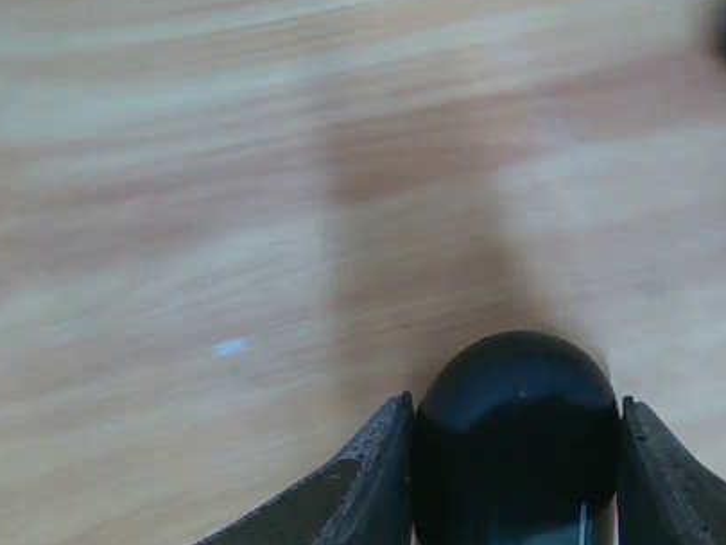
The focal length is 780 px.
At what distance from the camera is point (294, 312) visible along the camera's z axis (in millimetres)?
152

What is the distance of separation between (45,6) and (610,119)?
0.320ft

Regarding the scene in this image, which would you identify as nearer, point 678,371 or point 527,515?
point 527,515

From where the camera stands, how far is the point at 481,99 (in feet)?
0.462

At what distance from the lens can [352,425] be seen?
0.156 m

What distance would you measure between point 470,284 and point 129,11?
74mm

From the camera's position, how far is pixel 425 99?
5.57 inches

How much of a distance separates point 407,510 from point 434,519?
1.8 cm

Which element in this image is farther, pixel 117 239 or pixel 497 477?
pixel 117 239

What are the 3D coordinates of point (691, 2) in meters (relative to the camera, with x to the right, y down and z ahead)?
(0.059, -0.049, 0.134)

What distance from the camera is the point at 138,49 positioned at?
0.474 ft

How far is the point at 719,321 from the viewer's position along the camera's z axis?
14.5 centimetres

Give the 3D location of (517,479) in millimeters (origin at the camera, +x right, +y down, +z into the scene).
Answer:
(25, 34, 125)

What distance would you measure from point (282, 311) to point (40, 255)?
0.142 feet

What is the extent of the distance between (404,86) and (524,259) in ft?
0.125

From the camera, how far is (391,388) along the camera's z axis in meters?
0.154

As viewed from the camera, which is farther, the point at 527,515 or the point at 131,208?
the point at 131,208

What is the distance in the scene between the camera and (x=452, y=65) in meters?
0.140

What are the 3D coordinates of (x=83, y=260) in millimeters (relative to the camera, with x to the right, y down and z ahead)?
(-49, -2, 153)

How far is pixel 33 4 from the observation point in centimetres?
14.4

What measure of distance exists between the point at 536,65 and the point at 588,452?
6.9 cm
